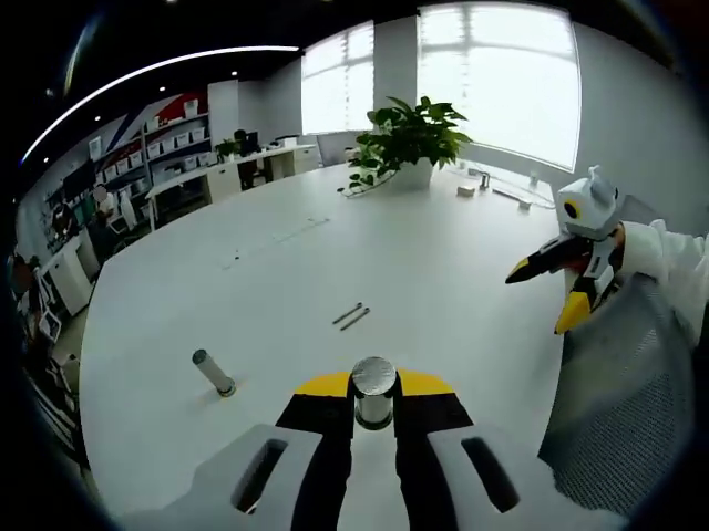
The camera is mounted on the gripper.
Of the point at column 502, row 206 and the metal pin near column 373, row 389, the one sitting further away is the point at column 502, row 206.
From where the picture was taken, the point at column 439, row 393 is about 84 millimeters away.
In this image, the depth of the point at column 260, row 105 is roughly 4053 millimeters.
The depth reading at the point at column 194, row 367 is 223 millimeters.
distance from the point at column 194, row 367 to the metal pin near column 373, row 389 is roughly 275 millimeters
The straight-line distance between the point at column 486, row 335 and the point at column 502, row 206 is 639 millimeters.
